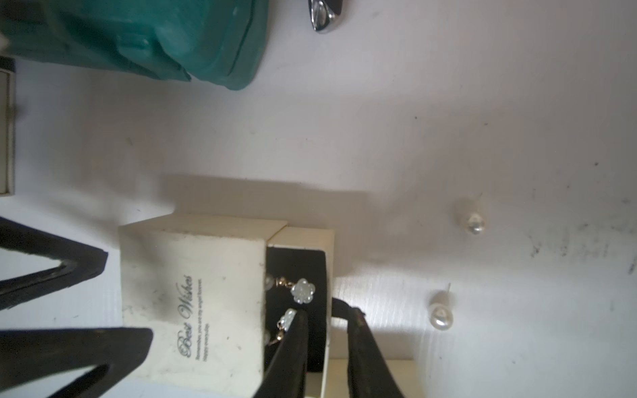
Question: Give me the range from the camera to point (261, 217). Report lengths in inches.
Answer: It's roughly 5.4 inches from the lens.

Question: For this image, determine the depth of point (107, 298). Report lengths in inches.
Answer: The depth is 5.9 inches.

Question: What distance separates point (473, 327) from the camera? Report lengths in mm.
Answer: About 133 millimeters from the camera.

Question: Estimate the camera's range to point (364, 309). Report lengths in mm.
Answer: Maybe 139 millimeters.

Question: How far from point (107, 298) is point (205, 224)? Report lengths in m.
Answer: I'd say 0.095 meters.

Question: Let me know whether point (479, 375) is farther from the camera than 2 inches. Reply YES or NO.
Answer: YES.

